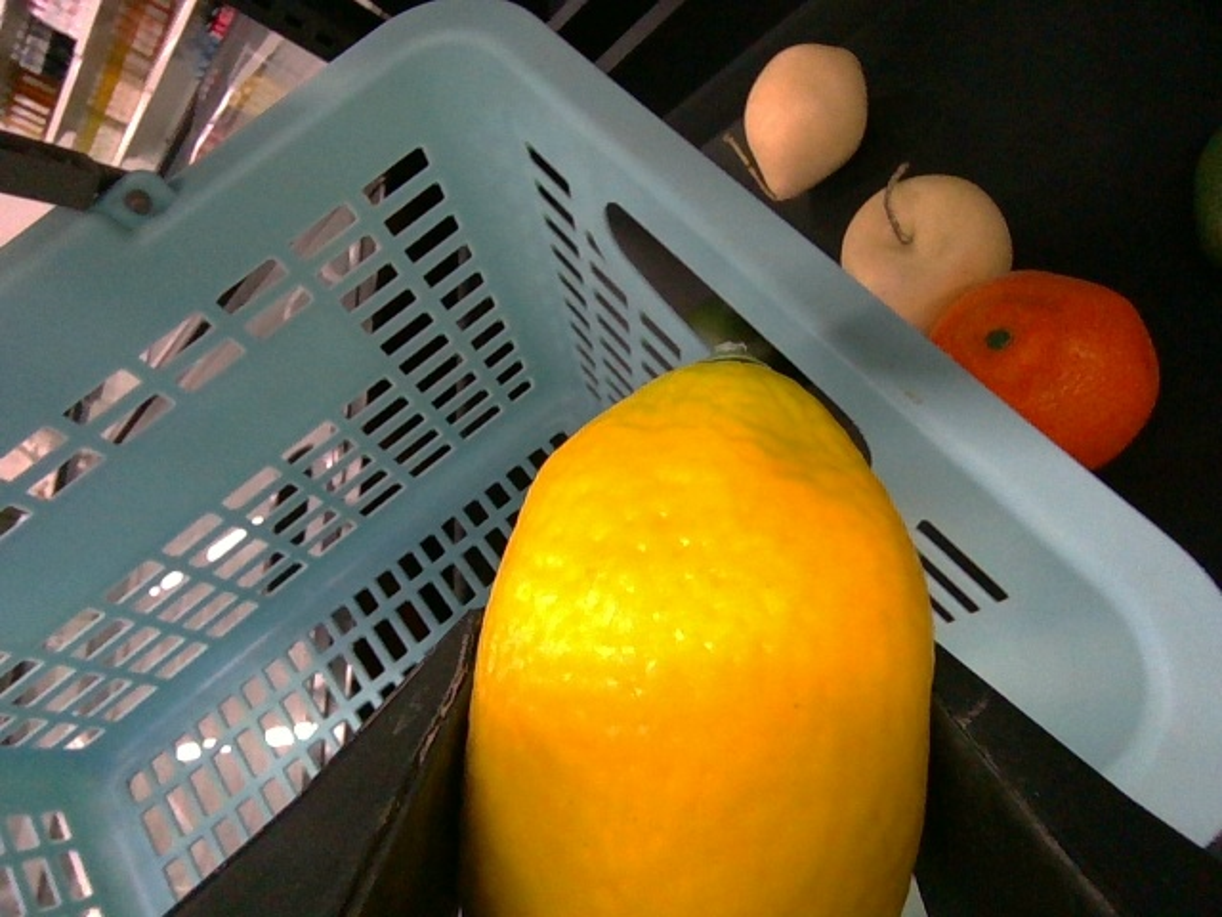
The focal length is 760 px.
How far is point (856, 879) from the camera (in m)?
0.067
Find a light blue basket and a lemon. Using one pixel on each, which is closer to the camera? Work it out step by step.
Light blue basket: at (287, 383), depth ≈ 26.8 cm
Lemon: at (705, 648), depth ≈ 6.8 cm
Compare the depths: 6.8 < 26.8
Closer: lemon
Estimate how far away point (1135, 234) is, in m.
0.378
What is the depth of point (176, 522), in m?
0.277
